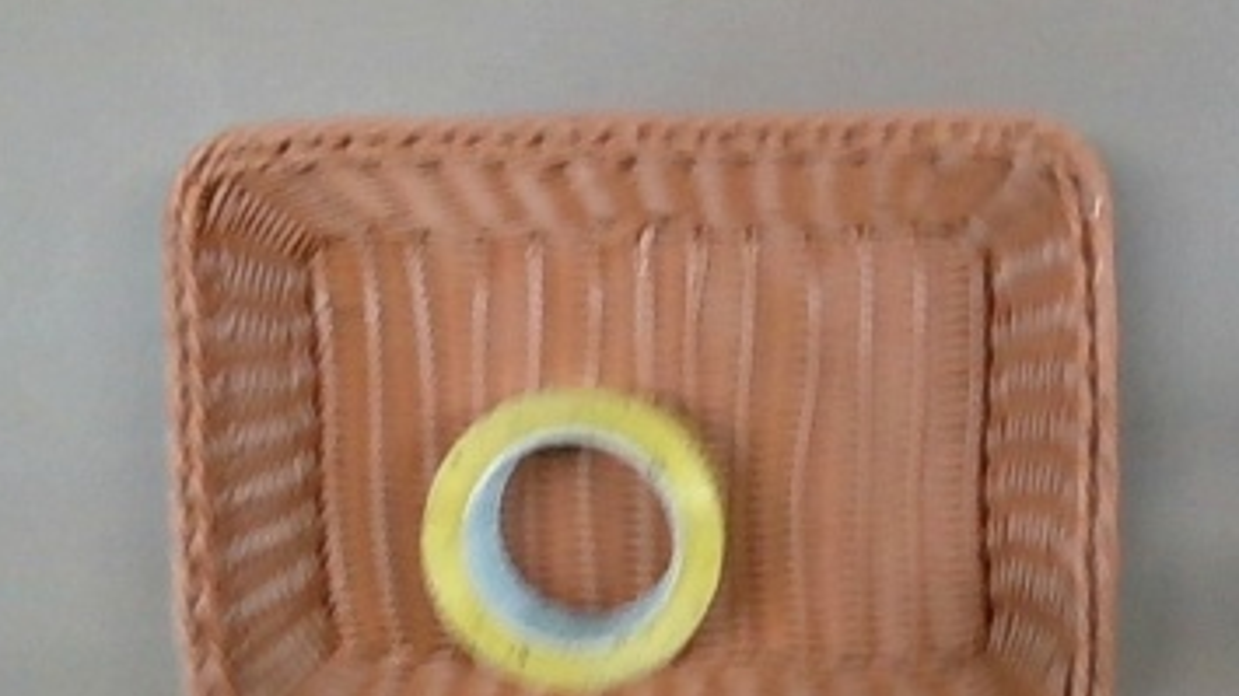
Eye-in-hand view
If claim one is that the tape is narrower than the brown basket at pixel (x=869, y=302) and claim two is that the tape is wider than the brown basket at pixel (x=869, y=302), which is accurate, claim two or claim one?
1: claim two
2: claim one
-> 2
Which of the tape or the brown basket at pixel (x=869, y=302) would be the wrong answer to 'which is bigger in real life?'
1: the tape
2: the brown basket
-> 1
